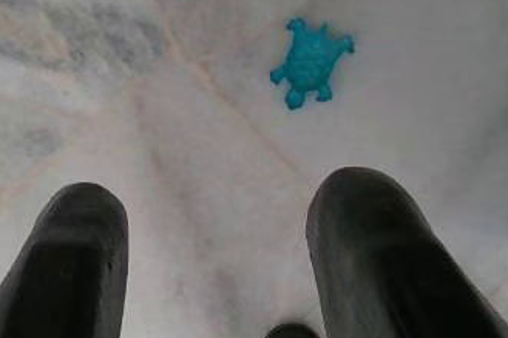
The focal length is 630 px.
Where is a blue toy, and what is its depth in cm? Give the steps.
Pixel: (309, 62)
Edge pixels: (287, 106), (327, 24)
Apparent span = √((327 - 287)² + (106 - 24)²) = 91 px
Physical span ≈ 9.5 cm
Depth = focal length · physical span / apparent span = 630 · 9.5 / 91 = 65.8 cm
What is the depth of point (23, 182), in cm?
68.5
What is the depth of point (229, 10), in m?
0.668
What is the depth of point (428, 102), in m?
0.640
